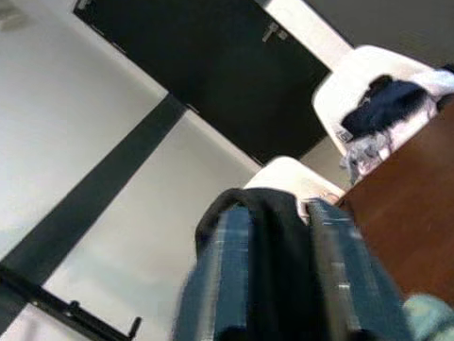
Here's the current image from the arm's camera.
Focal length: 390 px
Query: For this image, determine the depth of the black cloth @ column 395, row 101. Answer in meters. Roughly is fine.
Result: Roughly 0.92 m from the viewpoint.
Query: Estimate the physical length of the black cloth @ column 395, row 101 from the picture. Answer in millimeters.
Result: close to 200 mm
